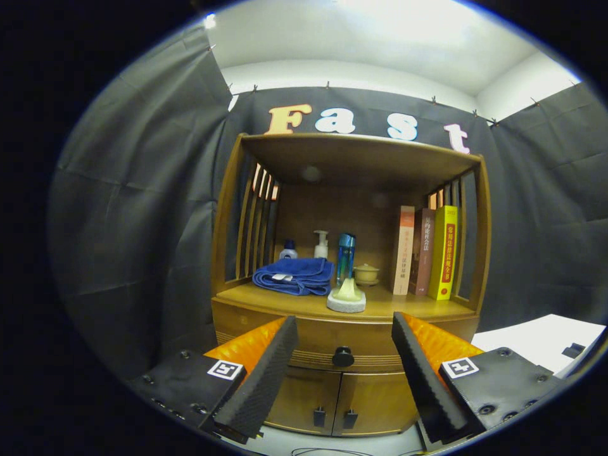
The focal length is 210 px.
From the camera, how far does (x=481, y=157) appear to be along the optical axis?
0.344m

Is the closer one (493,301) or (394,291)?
(394,291)

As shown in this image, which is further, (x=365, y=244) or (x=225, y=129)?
(x=225, y=129)

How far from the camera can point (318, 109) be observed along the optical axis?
1.270 m

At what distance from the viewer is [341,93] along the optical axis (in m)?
1.310

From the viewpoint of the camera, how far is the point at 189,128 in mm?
960

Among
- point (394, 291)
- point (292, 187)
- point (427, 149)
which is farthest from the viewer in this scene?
point (292, 187)

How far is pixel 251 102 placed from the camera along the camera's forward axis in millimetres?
1386

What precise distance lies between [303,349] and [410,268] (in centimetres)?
41.0

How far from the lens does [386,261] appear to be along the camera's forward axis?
696mm

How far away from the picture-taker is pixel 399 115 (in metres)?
1.158

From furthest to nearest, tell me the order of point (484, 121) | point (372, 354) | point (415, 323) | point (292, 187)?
point (484, 121) → point (292, 187) → point (372, 354) → point (415, 323)

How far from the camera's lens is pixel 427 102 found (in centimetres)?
118.0

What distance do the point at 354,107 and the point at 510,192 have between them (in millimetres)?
1320

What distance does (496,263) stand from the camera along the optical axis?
806mm

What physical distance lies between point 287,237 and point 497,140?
1.833 meters

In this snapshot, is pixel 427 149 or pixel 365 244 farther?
pixel 365 244

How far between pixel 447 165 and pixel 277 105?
4.660 ft

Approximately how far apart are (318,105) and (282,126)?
1.152ft

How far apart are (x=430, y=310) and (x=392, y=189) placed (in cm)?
51.4

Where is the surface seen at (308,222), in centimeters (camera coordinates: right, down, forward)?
(1.5, -2.3, 77.0)

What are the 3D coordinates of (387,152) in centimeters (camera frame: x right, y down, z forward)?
(19.2, -21.3, 43.9)

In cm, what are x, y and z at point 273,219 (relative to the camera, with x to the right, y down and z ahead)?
(-11.3, -3.7, 76.6)
